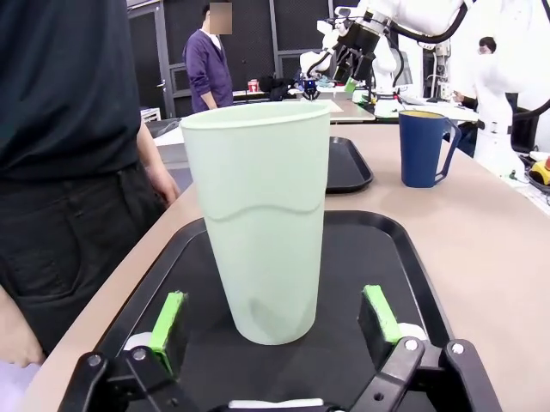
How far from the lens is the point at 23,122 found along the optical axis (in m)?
0.24

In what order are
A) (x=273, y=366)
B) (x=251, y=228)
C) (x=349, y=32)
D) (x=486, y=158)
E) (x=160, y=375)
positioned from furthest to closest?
(x=486, y=158)
(x=349, y=32)
(x=273, y=366)
(x=251, y=228)
(x=160, y=375)

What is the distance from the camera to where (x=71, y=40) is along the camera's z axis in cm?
27.0

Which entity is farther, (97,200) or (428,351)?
(97,200)

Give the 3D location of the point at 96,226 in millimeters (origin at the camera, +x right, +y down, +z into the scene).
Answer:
(-227, 19, 353)

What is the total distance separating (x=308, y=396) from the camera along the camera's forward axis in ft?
0.56

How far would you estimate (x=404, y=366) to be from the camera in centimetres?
8.1

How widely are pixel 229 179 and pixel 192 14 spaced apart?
5.07 metres

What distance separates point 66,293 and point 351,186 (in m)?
0.42

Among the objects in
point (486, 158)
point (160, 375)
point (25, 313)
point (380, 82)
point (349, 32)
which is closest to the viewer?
point (160, 375)

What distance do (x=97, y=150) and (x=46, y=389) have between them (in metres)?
0.29

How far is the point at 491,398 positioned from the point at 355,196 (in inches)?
15.80

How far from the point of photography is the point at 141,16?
3.99 metres

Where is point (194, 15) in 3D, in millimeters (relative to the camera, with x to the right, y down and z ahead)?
(-1231, -3011, 4034)

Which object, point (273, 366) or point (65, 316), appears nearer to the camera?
point (273, 366)

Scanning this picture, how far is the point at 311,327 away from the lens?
22.8cm

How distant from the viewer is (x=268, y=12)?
3892 mm

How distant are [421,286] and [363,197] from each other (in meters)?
0.21

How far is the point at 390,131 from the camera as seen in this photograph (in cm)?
84.9

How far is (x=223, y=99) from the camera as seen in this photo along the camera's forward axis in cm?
207.0

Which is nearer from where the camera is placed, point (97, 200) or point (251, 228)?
point (251, 228)

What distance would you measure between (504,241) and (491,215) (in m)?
0.07

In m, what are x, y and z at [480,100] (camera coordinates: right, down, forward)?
(0.617, -0.330, 0.747)
